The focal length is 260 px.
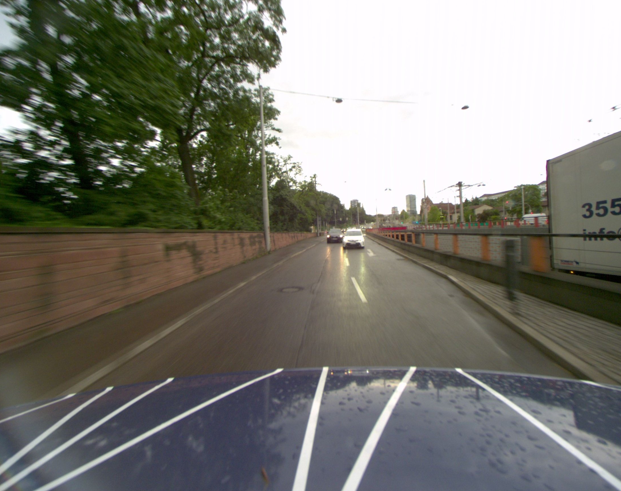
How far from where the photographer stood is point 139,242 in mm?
6191

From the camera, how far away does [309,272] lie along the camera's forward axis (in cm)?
1077

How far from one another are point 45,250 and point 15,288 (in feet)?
2.15

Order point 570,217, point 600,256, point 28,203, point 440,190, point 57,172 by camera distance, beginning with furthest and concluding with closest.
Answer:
point 440,190, point 57,172, point 28,203, point 570,217, point 600,256

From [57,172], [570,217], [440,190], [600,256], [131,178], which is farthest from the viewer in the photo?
[440,190]

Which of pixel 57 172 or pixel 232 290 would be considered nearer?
pixel 232 290

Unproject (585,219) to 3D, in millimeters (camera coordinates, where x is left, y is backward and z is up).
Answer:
(-6205, -5422, 595)

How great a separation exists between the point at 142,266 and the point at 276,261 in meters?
8.16

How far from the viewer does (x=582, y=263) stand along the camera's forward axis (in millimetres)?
5556

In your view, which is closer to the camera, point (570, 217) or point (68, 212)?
point (570, 217)

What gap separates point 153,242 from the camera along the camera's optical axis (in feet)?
22.1

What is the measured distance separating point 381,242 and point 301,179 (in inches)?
851

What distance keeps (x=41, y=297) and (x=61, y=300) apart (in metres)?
0.29

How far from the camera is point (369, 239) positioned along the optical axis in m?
32.5

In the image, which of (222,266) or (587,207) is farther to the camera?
(222,266)

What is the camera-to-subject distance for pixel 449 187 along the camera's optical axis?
38.3 metres

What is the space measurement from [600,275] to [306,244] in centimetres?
2314

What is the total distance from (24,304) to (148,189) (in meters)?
7.54

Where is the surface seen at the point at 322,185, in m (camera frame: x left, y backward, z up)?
(-1.88, -38.97, 9.06)

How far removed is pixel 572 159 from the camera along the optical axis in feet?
18.5

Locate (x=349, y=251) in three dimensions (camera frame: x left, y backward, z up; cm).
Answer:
(-299, -1944, -44)

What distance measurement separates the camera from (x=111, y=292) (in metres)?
5.32

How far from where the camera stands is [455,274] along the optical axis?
328 inches
